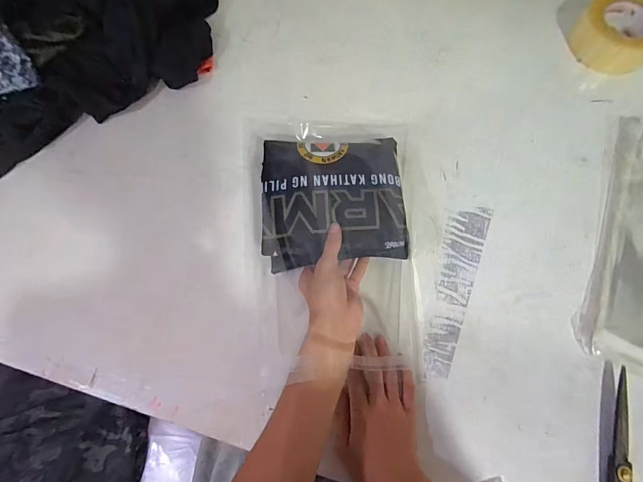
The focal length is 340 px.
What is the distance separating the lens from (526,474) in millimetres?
376

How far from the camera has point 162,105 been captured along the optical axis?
541 millimetres

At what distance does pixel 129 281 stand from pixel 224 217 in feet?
0.486

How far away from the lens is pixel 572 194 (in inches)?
19.28

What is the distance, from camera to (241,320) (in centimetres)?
44.4

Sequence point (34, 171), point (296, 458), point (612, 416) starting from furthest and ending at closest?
point (34, 171)
point (612, 416)
point (296, 458)

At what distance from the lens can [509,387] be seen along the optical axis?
0.406m

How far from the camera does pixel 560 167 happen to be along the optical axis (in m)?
0.503

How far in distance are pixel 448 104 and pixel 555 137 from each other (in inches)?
6.88

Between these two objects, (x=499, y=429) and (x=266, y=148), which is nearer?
(x=499, y=429)

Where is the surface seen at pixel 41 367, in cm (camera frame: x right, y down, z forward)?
(-34.0, 15.5, 42.2)

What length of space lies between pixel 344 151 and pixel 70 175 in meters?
0.389

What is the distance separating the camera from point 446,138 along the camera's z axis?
0.525 metres

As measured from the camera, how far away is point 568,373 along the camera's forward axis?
1.347 ft

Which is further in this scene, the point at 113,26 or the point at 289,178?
the point at 113,26

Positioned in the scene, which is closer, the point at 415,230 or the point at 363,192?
the point at 363,192

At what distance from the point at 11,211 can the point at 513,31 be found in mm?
838

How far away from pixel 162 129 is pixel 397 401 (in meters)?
0.503

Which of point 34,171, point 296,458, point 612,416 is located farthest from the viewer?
point 34,171

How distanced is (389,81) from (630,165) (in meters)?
0.387

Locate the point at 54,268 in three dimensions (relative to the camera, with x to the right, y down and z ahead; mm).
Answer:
(-352, 37, 461)

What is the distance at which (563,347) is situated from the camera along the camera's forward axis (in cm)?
41.9

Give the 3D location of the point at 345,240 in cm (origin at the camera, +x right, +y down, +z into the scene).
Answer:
(3.0, 0.0, 40.7)
